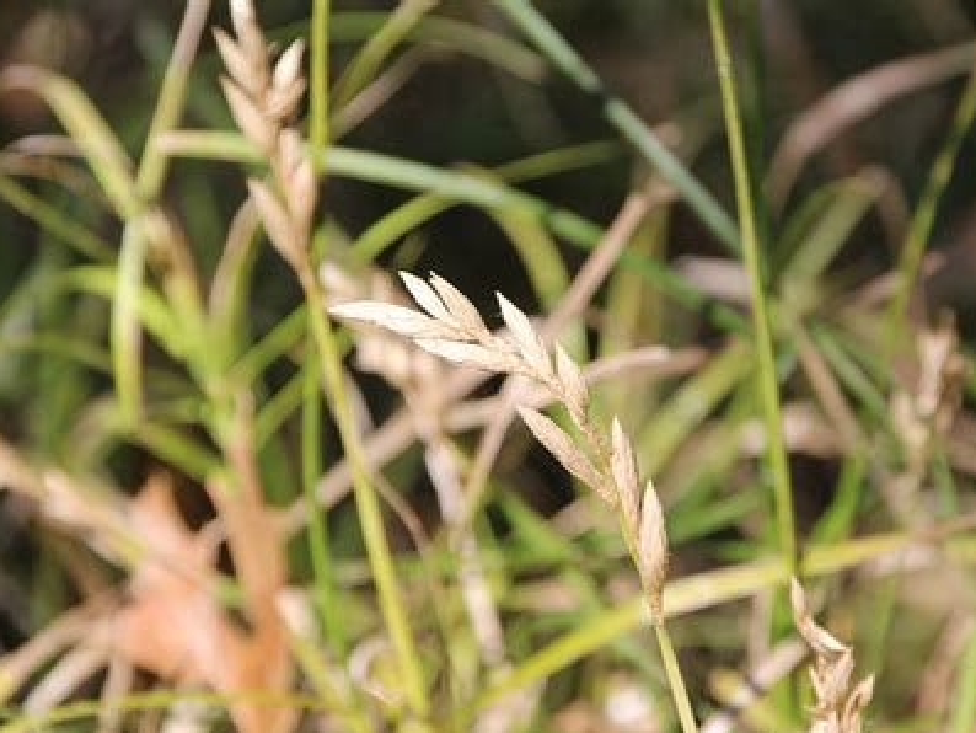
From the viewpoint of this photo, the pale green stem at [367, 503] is 33 cm away.
